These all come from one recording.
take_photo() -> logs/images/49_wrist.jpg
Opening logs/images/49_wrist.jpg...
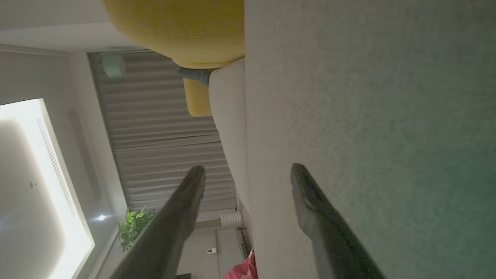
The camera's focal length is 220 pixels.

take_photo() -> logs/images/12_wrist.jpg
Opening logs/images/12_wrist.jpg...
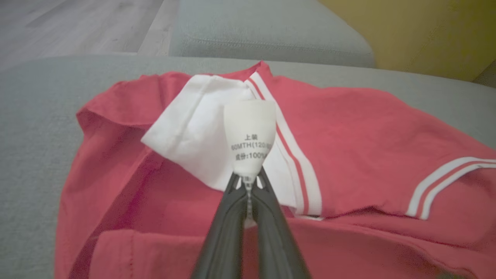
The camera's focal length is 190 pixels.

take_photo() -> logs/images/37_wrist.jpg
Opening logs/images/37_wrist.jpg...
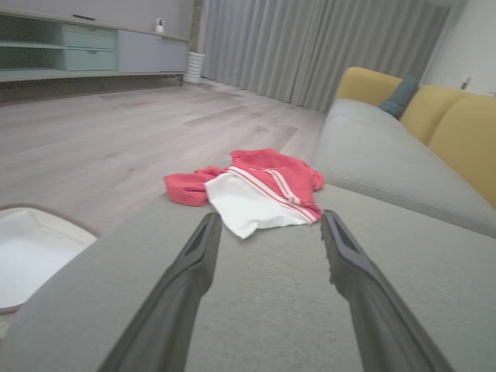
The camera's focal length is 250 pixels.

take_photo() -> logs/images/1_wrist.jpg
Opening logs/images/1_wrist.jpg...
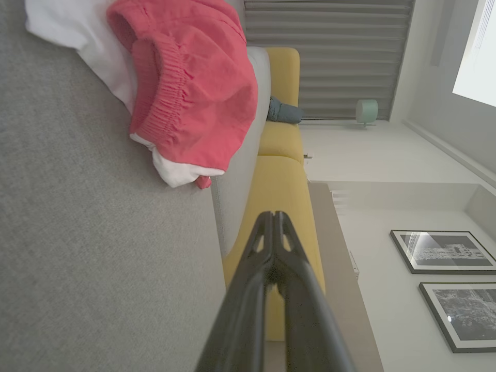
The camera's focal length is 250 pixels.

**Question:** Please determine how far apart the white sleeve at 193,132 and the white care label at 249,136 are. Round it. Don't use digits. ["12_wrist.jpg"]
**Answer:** Six centimetres

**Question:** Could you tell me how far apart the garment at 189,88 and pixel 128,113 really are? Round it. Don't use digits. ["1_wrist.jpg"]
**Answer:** Six centimetres

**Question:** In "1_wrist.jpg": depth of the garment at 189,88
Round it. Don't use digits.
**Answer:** Nineteen centimetres

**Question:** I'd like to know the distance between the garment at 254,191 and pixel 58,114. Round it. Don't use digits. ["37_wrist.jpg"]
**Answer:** One hundred sixty-nine centimetres

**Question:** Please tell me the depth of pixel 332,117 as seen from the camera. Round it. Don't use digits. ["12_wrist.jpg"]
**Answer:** Eighteen centimetres

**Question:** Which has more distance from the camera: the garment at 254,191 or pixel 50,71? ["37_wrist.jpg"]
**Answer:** Pixel 50,71

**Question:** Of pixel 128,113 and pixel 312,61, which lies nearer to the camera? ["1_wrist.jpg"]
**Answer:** Pixel 128,113

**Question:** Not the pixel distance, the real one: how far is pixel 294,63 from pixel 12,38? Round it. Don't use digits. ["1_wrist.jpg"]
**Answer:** Two hundred eighty-six centimetres

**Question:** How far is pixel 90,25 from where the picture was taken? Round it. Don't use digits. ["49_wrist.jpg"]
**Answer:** One hundred sixty-six centimetres

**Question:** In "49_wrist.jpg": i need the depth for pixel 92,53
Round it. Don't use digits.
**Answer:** Three hundred thirty-two centimetres

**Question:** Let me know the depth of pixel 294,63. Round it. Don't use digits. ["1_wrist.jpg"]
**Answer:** Two hundred sixty-five centimetres

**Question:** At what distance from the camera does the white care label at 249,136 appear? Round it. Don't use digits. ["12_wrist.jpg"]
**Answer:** Eight centimetres

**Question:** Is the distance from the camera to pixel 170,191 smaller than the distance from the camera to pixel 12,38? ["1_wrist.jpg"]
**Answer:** Nope

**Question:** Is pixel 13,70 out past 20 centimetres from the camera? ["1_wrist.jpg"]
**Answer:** Nope

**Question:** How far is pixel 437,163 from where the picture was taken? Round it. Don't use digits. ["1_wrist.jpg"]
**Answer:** Two hundred thirty-two centimetres

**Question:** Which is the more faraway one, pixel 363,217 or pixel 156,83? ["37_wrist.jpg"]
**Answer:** Pixel 156,83

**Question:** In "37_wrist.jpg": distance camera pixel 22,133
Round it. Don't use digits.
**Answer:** One hundred twenty-eight centimetres

